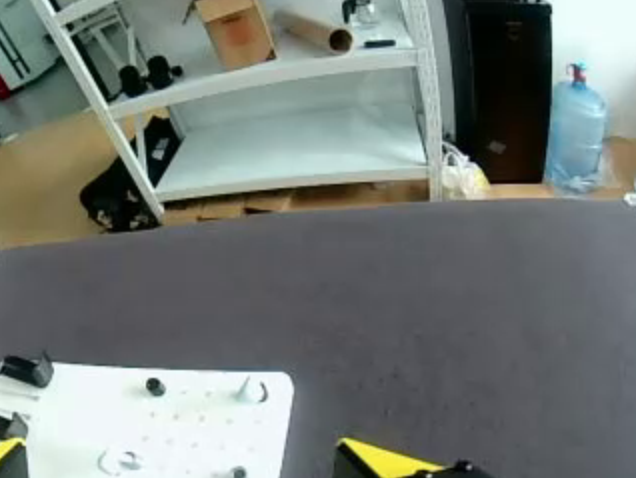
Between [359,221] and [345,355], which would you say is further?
[359,221]

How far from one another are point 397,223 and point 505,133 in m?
1.301

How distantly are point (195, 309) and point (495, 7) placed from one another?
4.412 ft

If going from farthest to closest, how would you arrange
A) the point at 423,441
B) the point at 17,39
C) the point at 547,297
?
1. the point at 17,39
2. the point at 547,297
3. the point at 423,441

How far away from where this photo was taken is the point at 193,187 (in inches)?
64.10

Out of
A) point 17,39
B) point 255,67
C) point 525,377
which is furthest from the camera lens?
point 17,39

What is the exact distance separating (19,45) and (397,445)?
4352 mm

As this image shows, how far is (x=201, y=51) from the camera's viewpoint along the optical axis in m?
1.613

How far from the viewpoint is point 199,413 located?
0.883 feet

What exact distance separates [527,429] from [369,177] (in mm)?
1330

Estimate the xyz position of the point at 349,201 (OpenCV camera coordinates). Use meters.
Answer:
(0.122, -0.145, 1.620)

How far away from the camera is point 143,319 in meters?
0.351

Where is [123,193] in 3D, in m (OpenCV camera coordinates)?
(-0.832, -0.219, 1.699)

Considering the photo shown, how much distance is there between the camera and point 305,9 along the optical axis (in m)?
1.492

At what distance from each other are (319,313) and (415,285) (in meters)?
0.082

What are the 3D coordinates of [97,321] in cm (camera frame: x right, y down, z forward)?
(-20.8, 7.6, 35.7)

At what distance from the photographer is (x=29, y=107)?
3477 millimetres

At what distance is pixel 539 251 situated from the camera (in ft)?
1.127

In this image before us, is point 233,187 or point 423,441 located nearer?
point 423,441

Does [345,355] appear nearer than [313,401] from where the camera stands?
No

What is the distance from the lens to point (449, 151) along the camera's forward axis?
4.878 ft

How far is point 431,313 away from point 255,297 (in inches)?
5.75

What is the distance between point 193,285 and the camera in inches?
14.69
